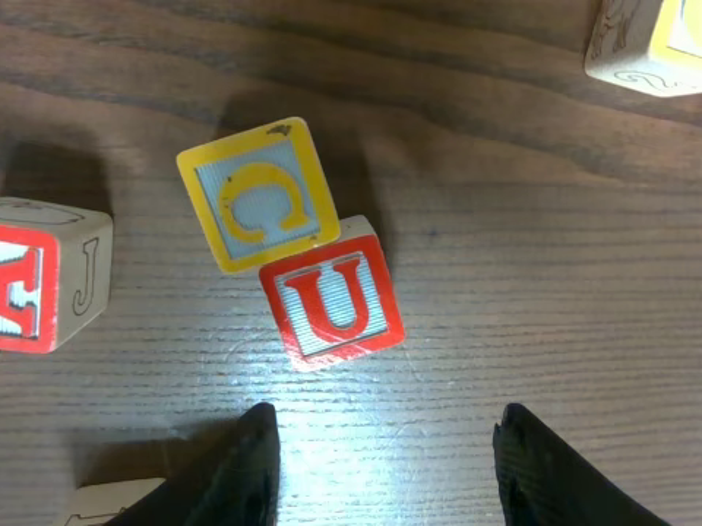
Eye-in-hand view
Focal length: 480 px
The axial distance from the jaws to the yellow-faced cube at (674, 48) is 52 mm.
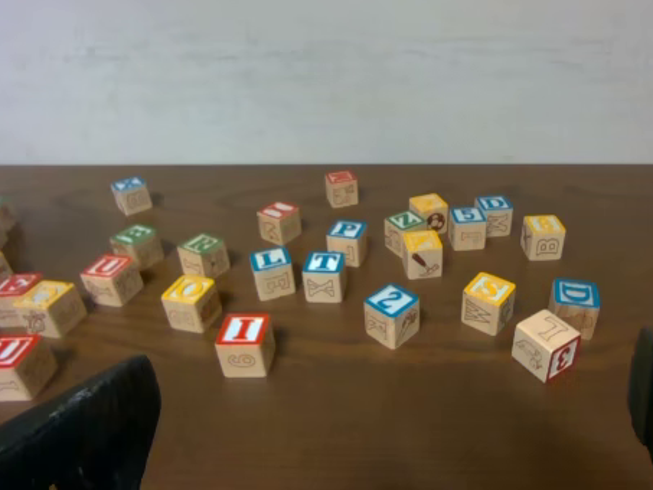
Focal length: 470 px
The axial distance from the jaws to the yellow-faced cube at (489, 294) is 219 mm.
